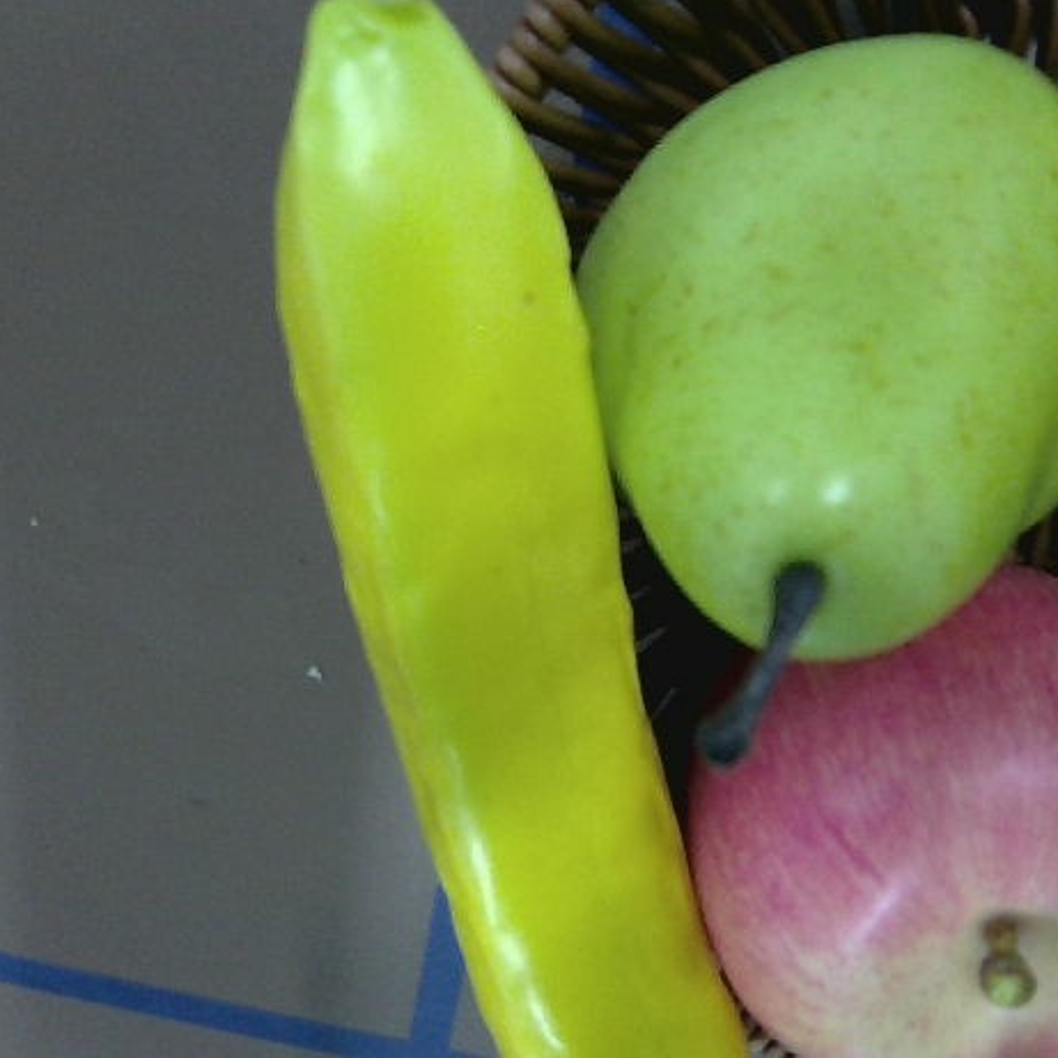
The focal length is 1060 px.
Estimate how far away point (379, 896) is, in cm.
24.3
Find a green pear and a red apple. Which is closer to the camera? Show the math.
Green pear: at (857, 288), depth ≈ 10.9 cm
Red apple: at (983, 841), depth ≈ 12.9 cm
Comparison: 10.9 < 12.9
Closer to the camera: green pear
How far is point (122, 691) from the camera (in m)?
0.229
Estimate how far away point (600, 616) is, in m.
0.130
